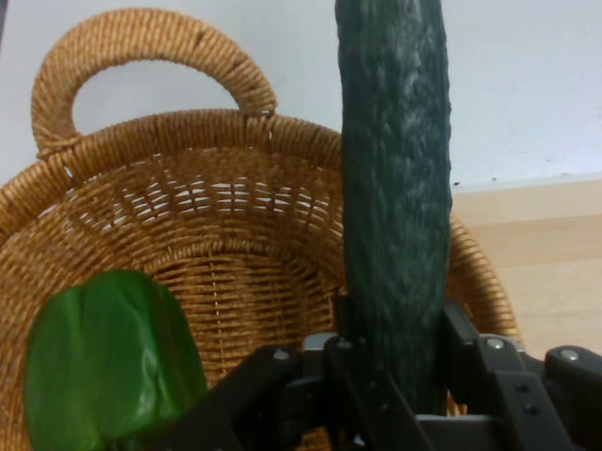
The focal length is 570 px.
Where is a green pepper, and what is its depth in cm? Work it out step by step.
Location: (103, 362)
Endpoints: (26, 360), (200, 360)
Span in pixels = 200 - 26 = 174 px
Physical span ≈ 7.7 cm
Depth = focal length * physical span / span in pixels = 570 * 7.7 / 174 = 25.2 cm
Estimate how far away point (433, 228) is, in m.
0.152
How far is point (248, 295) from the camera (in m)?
0.304
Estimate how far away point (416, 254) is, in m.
0.150
